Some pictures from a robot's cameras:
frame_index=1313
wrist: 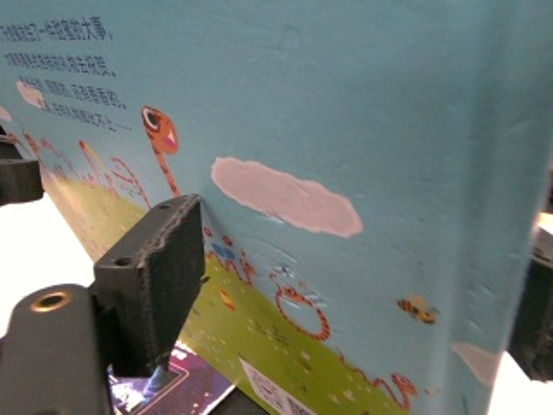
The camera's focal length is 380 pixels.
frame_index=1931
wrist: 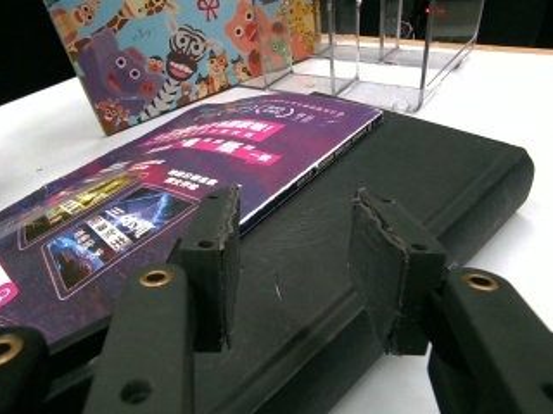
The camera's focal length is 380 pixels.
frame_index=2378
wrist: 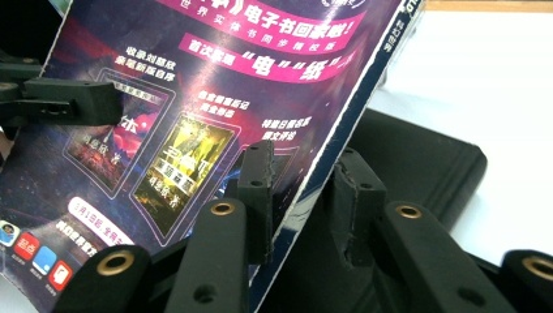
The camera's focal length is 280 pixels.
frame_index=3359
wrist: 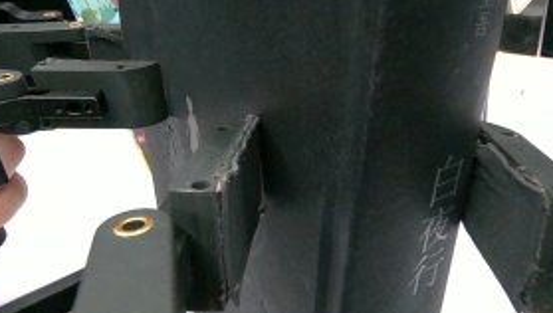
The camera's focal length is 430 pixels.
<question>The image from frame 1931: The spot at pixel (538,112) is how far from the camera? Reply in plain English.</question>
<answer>The camera sees the spot at pixel (538,112) at a depth of 28.8 cm.</answer>
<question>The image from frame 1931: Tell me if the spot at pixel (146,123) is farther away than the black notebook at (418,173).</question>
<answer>Yes</answer>
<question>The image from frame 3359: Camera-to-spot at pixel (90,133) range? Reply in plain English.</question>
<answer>The spot at pixel (90,133) has a depth from the camera of 44.6 cm.</answer>
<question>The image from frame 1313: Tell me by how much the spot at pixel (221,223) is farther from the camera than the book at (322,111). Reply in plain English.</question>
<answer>Taking the book at (322,111) as the reference, the spot at pixel (221,223) is farther away by 3.0 cm.</answer>
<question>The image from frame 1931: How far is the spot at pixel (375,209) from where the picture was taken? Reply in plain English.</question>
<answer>From the lens, the spot at pixel (375,209) is about 9.1 cm away.</answer>
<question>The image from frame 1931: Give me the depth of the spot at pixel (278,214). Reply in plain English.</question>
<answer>Judging by eye, the spot at pixel (278,214) is 17.3 cm from the camera.</answer>
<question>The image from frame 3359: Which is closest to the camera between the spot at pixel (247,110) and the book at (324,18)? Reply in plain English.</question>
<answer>Between the spot at pixel (247,110) and the book at (324,18), the lens is nearest to the book at (324,18).</answer>
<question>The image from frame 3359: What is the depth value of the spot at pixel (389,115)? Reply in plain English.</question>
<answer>The photo places the spot at pixel (389,115) at a depth of 7.0 cm.</answer>
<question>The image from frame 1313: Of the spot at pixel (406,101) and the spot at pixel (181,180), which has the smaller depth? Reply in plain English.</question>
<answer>Comparing the spot at pixel (406,101) with the spot at pixel (181,180), the nearer to the camera is the spot at pixel (406,101).</answer>
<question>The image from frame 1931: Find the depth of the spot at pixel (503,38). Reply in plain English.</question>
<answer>The range from the camera to the spot at pixel (503,38) is 142.7 cm.</answer>
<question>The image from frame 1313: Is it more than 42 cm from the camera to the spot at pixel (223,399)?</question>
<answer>No</answer>
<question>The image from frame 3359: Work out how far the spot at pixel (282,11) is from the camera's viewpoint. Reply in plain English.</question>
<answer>The spot at pixel (282,11) sits 7.7 cm from the camera.</answer>
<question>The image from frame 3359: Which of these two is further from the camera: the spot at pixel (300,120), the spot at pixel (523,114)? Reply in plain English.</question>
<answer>Of the spot at pixel (300,120) and the spot at pixel (523,114), the more distant from the viewpoint is the spot at pixel (523,114).</answer>
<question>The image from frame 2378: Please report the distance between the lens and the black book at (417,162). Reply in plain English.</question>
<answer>The black book at (417,162) lies at roughly 16.5 cm from the camera.</answer>
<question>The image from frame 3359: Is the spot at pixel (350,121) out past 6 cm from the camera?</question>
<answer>Yes</answer>
